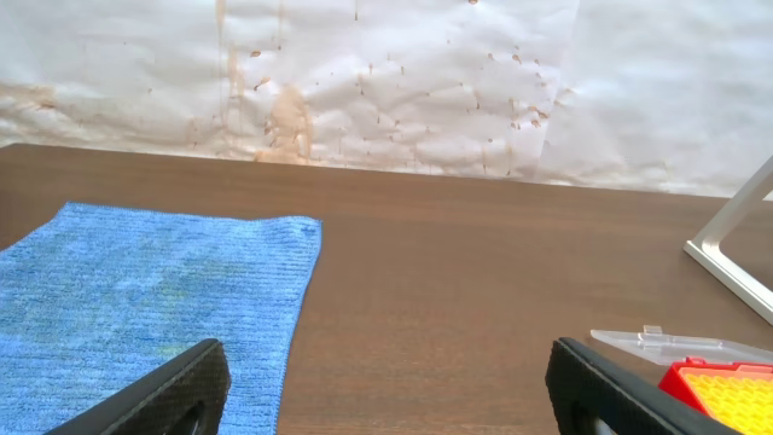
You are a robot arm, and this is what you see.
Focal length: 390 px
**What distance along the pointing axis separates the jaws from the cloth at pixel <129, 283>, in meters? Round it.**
0.20 meters.

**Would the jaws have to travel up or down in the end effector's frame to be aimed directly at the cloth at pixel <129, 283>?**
Down.

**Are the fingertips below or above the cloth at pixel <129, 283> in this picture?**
Below.

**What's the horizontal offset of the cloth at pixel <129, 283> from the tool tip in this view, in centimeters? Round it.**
Left: 24 centimeters.

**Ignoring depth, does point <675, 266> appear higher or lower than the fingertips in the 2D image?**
Higher.

